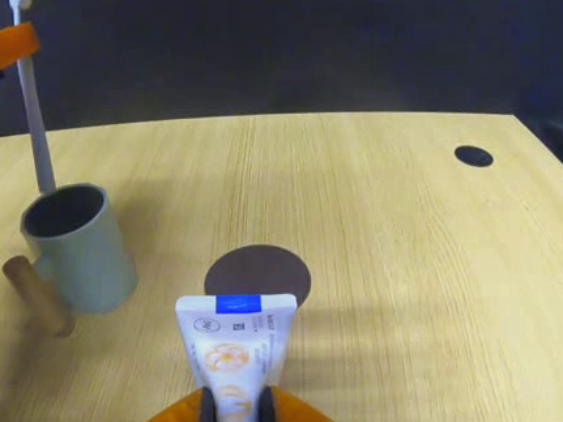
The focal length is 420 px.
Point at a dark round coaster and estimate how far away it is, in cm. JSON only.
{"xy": [259, 268], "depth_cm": 36.2}
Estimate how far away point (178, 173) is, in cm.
49.7
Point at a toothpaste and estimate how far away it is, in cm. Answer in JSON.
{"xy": [235, 327], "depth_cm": 15.7}
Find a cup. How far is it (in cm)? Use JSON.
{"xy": [90, 268], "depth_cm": 30.7}
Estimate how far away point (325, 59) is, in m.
0.518
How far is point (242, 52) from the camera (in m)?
0.526
